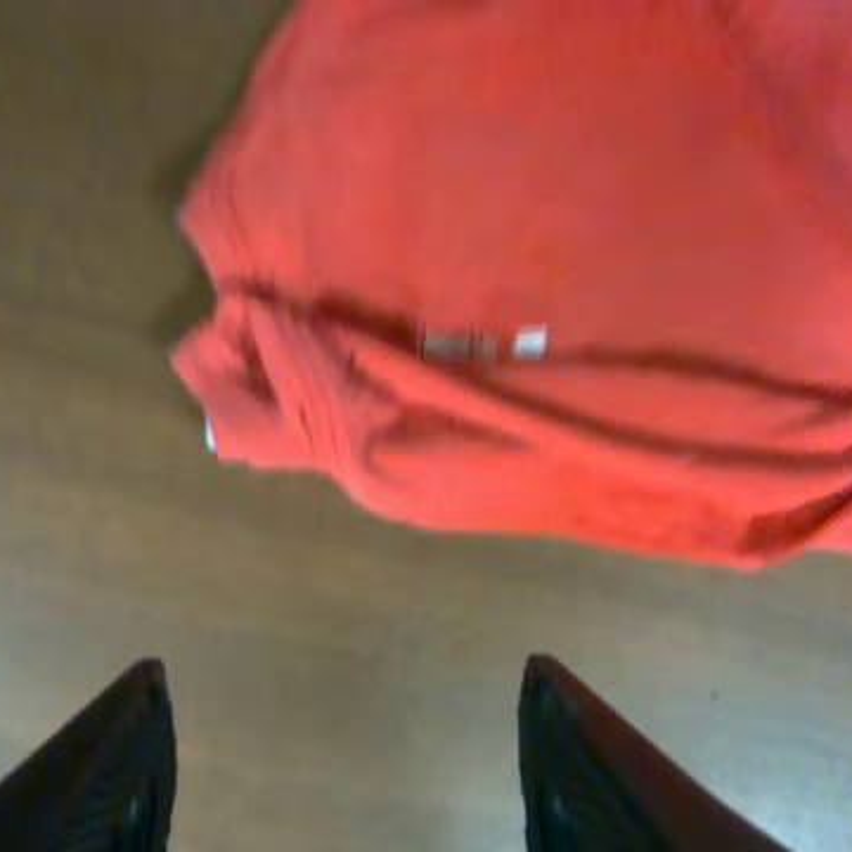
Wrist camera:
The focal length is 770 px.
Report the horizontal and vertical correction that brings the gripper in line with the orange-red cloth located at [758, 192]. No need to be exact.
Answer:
right 9 in, up 0 in
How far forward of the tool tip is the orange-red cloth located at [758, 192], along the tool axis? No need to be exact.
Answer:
14 in
